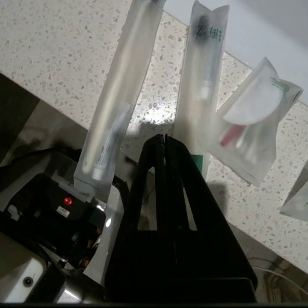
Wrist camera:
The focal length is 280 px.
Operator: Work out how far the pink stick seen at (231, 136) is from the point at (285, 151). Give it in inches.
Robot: 2.2 inches.
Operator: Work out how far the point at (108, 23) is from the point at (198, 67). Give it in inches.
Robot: 3.7 inches.
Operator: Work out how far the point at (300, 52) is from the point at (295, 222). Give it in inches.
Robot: 10.2 inches.
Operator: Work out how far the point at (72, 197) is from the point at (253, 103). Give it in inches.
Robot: 29.4 inches.
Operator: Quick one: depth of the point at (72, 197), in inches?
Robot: 34.5 inches.
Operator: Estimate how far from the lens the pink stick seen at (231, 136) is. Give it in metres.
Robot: 0.247 metres.
